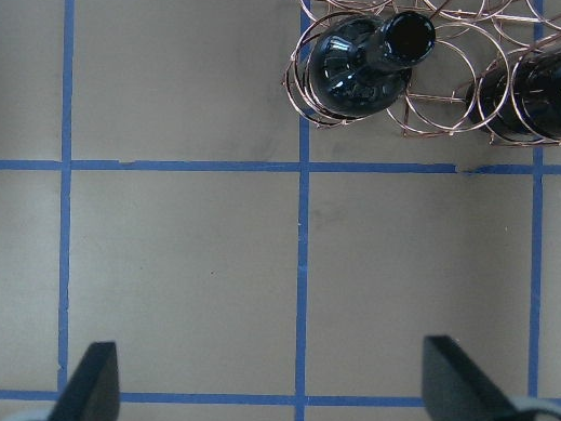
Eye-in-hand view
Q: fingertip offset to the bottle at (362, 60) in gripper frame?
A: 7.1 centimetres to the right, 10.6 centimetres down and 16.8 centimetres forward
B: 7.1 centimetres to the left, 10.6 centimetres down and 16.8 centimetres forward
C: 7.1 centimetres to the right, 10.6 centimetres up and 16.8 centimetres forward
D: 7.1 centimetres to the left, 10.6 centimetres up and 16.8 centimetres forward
C: 7.1 centimetres to the right, 10.6 centimetres up and 16.8 centimetres forward

